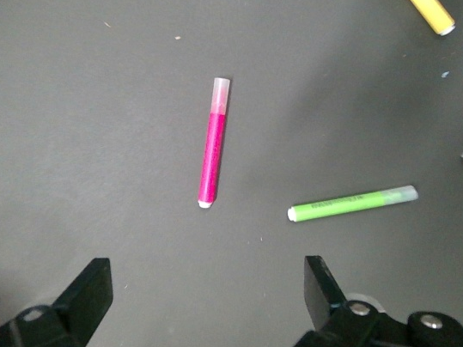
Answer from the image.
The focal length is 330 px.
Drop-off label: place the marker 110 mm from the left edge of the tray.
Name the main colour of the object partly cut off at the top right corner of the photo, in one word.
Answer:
Yellow
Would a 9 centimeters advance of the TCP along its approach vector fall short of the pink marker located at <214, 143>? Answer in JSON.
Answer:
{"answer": true}
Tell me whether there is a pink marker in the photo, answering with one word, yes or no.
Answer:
Yes
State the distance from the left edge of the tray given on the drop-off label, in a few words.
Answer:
110 mm
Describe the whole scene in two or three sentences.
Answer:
A pink marker and a green marker lie apart on a plain grey surface, with part of a yellow object showing at the top right corner. Two black gripper fingers reach in from the bottom edge. A few tiny pale specks are scattered on the surface.
